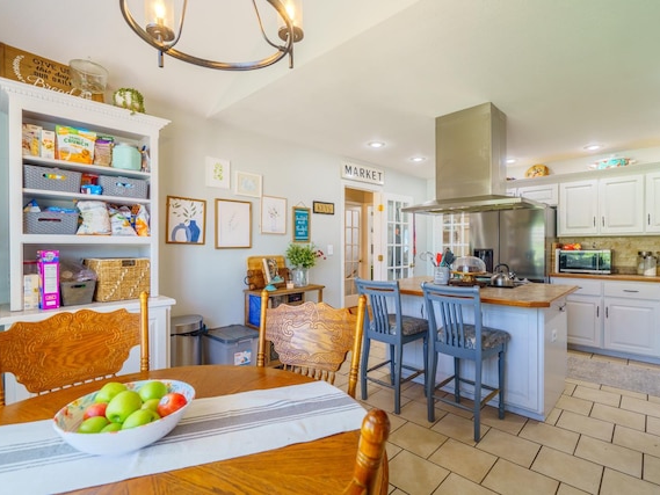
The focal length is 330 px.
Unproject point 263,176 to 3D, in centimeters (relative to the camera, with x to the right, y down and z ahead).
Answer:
(-70, -76, 362)

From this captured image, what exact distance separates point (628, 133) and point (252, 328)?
14.1ft

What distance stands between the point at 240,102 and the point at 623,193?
13.8ft

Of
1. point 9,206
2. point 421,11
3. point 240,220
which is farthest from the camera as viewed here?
point 240,220

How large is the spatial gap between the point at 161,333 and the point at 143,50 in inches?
81.1

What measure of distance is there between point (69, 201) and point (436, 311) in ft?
9.61

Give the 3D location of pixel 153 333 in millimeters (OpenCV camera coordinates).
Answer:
(-1218, 596, 2364)

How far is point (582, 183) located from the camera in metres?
3.93

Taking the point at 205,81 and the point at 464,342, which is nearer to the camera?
the point at 464,342

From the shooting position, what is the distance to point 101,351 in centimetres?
140

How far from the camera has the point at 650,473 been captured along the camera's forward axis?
1.72 m

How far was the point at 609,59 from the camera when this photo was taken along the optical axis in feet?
6.59

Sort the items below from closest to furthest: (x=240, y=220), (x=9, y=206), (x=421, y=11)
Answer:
(x=421, y=11)
(x=9, y=206)
(x=240, y=220)

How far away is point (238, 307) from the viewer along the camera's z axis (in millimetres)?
3422

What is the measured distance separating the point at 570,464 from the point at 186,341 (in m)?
2.76

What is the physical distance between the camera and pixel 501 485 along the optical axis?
1.68 meters

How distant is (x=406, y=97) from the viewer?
104 inches

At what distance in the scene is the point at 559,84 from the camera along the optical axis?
7.63ft

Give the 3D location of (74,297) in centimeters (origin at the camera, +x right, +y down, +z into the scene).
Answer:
(-166, 33, 225)

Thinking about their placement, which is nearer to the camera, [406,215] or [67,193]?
[67,193]

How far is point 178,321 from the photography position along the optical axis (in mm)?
2811

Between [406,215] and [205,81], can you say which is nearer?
[205,81]

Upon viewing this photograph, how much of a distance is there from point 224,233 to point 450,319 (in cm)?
223
